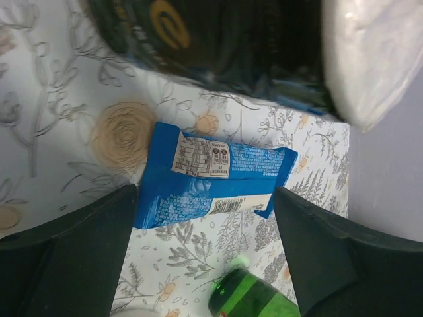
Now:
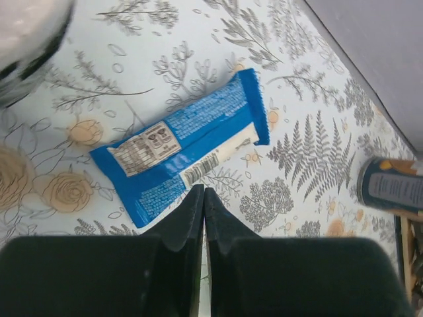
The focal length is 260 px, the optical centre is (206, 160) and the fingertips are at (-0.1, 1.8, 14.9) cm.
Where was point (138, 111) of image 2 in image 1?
[243, 124]
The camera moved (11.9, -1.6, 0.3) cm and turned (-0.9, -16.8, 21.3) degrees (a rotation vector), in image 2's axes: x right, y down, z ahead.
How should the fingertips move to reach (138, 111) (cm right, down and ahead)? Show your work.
In image 1: (243, 124)
Lens distortion: small
Without the rotation = (243, 124) rotated by (0.9, 16.8, -21.3) degrees = (306, 90)
Shift in x = 306 − 138 = 168 px
Pixels from centre = 306 − 206 = 100 px
Depth = (focal length × move right − pixels from centre × move ahead) ÷ shift = (260 × 11.9 − 100 × 0.3) ÷ 168 = (3094 − 30) ÷ 168 = 3064 ÷ 168 = 18.2 cm
Right of the camera = (x − centre x) × depth ÷ focal length = (138 − 206) × 18.2 ÷ 260 = -4.8 cm
Down from the camera = (y − centre y) × depth ÷ focal length = (111 − 160) × 18.2 ÷ 260 = -3.4 cm
Offset = (right, down, depth) − fingertips = (-4.8, -3.4, 18.2) − (-0.1, 1.8, 14.9) = (-4.7, -5.2, 3.3) cm
Between the fingers? no
